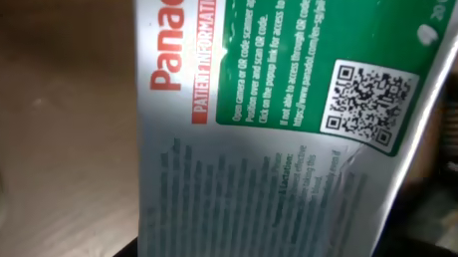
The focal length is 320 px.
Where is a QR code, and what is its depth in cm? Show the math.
Position in the image: (369, 104)
Endpoints: (329, 90), (406, 115)
Apparent span = sqrt((406 - 329)^2 + (115 - 90)^2) = 81 px
True span ≈ 1.3 cm
Depth = focal length * true span / apparent span = 320 * 1.3 / 81 = 5.1 cm
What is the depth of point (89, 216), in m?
0.27
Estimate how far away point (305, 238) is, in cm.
6.4
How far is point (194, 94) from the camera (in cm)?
5.4
